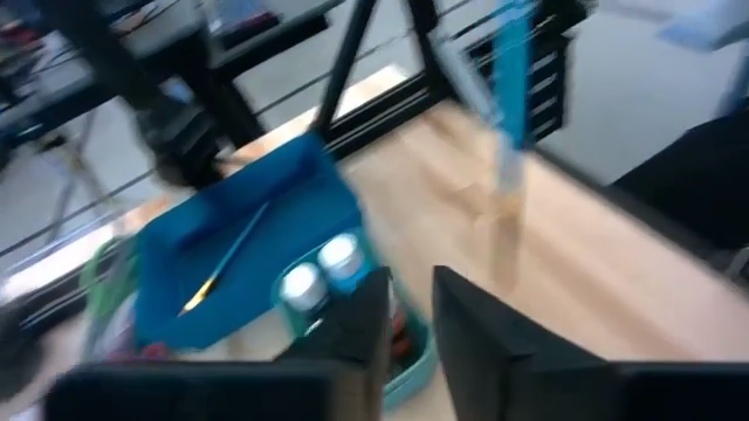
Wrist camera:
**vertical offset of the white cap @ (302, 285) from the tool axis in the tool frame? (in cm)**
down 9.6

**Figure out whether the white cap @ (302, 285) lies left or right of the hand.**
left

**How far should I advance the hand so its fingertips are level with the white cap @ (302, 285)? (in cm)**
15.8

